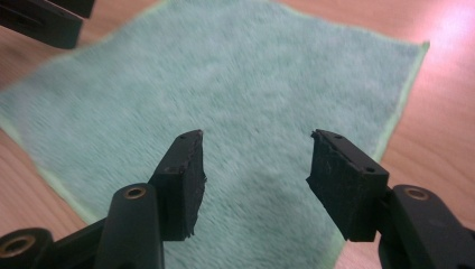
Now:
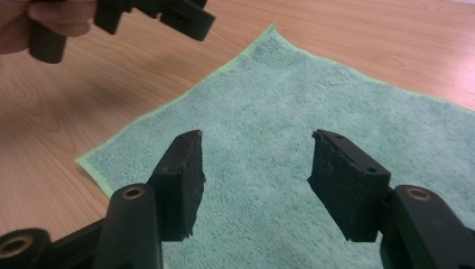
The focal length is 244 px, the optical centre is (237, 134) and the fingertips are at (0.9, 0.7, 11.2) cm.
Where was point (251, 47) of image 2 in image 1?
out of view
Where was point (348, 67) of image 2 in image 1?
[280, 3]
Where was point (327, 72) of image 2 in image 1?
[258, 8]
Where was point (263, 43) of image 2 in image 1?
out of view
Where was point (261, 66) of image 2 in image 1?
[192, 6]
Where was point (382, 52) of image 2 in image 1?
out of view
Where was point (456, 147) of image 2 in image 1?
[370, 70]
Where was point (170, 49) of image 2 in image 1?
out of view
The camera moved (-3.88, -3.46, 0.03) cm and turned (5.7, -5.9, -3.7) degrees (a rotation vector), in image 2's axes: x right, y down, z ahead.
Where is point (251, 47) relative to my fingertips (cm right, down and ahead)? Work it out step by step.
Same point in image 1: out of view, so can't triangulate
Estimated depth ≈ 28.2 cm
Right of the camera = (x - centre x) × depth / focal length = (251 - 237) × 28.2 / 244 = 1.6 cm
Down from the camera = (y - centre y) × depth / focal length = (47 - 134) × 28.2 / 244 = -10.1 cm
From the fingertips = (right, down, depth) - fingertips = (1.6, -10.1, 28.2) - (0.9, 0.7, 11.2) = (0.7, -10.8, 17.0) cm
Between the fingers? no
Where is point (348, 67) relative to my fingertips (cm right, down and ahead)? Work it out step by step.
Same point in image 1: (280, 3)
Lens distortion: small
Without the rotation = (280, 3) rotated by (-5.7, 5.9, 3.7) degrees = (311, 34)
Parallax in x = 311 - 348 = -37 px
Pixels from centre = 311 - 237 = 74 px
Depth = (focal length × move right - pixels from centre × move ahead) / parallax = (244 × (-3.88) - 74 × 0.03) / (-37) = (-946.72 - 2.22) / (-37) = -948.94 / (-37) = 25.6 cm
Right of the camera ≈ 11.8 cm
Down from the camera ≈ -7.0 cm
From the fingertips = (right, down, depth) - fingertips = (11.8, -7.0, 25.6) - (0.9, 0.7, 11.2) = (10.9, -7.7, 14.4) cm
Between the fingers? no
